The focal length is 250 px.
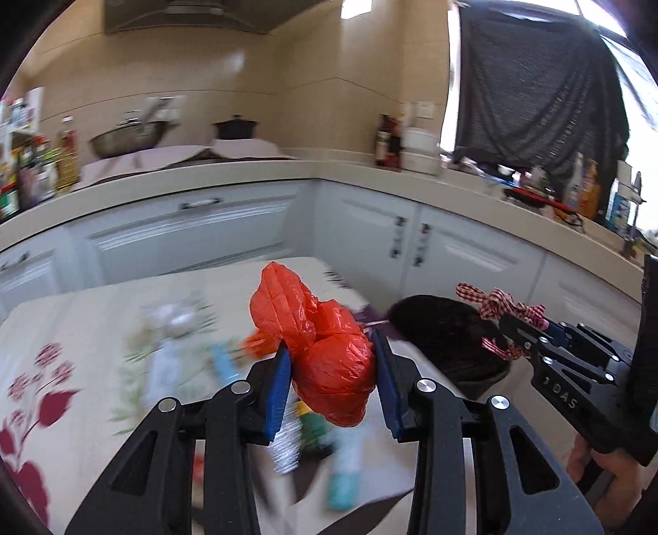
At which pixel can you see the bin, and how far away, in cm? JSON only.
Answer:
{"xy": [444, 342], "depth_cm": 55.6}

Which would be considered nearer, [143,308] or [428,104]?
[143,308]

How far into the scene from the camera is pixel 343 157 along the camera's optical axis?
94.5 cm

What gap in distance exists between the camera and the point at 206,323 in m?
0.300

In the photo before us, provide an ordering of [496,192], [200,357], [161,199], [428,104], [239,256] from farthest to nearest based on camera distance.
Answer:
[428,104] > [496,192] > [239,256] > [161,199] > [200,357]

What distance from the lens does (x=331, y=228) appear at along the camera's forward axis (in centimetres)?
86.4

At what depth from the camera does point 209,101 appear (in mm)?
865

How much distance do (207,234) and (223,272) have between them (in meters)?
0.292

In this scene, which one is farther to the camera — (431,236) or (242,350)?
(431,236)

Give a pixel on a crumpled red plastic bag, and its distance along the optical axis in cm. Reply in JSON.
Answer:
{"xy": [329, 350], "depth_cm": 10.6}

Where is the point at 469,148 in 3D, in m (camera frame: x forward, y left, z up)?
(0.848, -0.575, 0.540)

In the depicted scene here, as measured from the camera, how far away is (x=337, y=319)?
4.79 inches

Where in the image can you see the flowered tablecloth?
(74, 362)

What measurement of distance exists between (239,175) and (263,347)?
55.0 cm

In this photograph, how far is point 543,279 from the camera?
0.414 metres

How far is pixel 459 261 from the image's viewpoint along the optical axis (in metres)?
0.568

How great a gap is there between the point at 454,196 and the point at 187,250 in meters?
0.700

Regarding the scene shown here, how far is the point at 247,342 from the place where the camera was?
0.249 meters

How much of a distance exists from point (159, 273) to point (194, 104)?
0.828m

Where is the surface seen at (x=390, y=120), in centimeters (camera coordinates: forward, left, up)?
(91.0, -24.7, 66.8)
